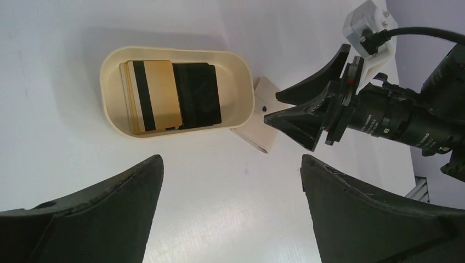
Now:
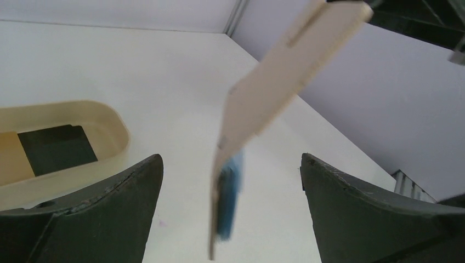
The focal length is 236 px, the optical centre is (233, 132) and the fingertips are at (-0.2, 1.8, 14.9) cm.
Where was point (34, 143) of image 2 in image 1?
[181, 78]
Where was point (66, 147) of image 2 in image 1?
[202, 88]
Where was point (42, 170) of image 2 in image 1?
[184, 106]
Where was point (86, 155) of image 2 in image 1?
[214, 101]
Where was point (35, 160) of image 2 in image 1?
[181, 94]
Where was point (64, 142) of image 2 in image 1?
[201, 83]
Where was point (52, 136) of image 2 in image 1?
[194, 75]
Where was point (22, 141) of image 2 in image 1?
[174, 74]
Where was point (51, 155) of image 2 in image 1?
[191, 92]
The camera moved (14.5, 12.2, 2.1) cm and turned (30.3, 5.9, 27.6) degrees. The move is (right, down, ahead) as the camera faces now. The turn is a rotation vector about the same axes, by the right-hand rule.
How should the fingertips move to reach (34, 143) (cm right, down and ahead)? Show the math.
Same point in image 1: (181, 78)
Lens distortion: small
Corrected for the turn = (181, 78) rotated by (-30.3, -5.9, -27.6) degrees = (163, 242)
Parallax in x = 163 − 34 = 129 px
Pixels from centre = 163 − 233 = -70 px
Depth = (focal length × move right − pixels from centre × move ahead) / parallax = (236 × 14.5 − (-70) × 2.1) / 129 = (3422 − (-147)) / 129 = 3569 / 129 = 27.7 cm
Right of the camera ≈ -23.7 cm
Down from the camera ≈ 1.4 cm
From the fingertips = (right, down, depth) − fingertips = (-23.7, 1.4, 27.7) − (-0.2, 1.8, 14.9) = (-23.5, -0.4, 12.8) cm
Between the fingers? no
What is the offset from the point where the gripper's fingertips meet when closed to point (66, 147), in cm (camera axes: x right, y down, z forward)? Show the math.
Same point in image 1: (202, 88)
Lens distortion: small
Corrected for the turn = (202, 88) rotated by (-30.3, -5.9, -27.6) degrees = (188, 240)
Parallax in x = 188 − 66 = 122 px
Pixels from centre = 188 − 233 = -45 px
Depth = (focal length × move right − pixels from centre × move ahead) / parallax = (236 × 14.5 − (-45) × 2.1) / 122 = (3422 − (-94.5)) / 122 = 3516.5 / 122 = 28.8 cm
Right of the camera ≈ -20.6 cm
Down from the camera ≈ 1.9 cm
From the fingertips = (right, down, depth) − fingertips = (-20.6, 1.9, 28.8) − (-0.2, 1.8, 14.9) = (-20.4, 0.1, 13.9) cm
Between the fingers? no
